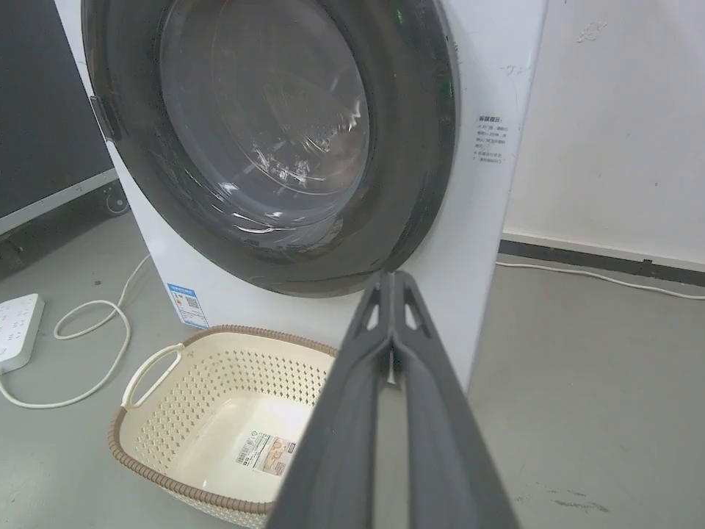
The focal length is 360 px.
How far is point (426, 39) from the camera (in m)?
0.29
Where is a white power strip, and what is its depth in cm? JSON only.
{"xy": [4, 351], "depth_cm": 70.7}
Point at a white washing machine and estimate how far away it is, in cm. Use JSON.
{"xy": [311, 120], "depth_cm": 45.2}
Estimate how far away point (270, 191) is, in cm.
54.3
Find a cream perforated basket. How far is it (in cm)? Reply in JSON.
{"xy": [206, 434], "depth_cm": 58.8}
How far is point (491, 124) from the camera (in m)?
0.35
